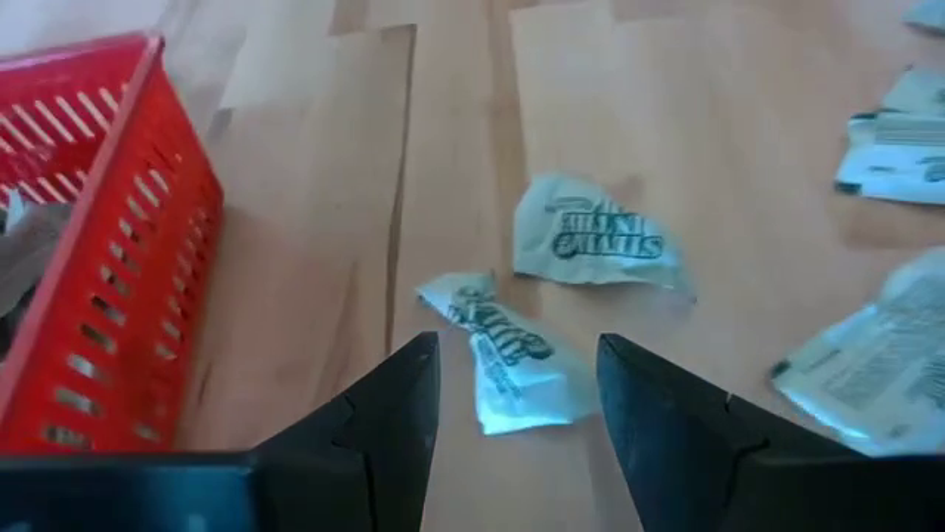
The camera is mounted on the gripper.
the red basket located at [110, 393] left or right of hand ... Left.
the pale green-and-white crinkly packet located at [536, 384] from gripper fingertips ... 1 centimeter.
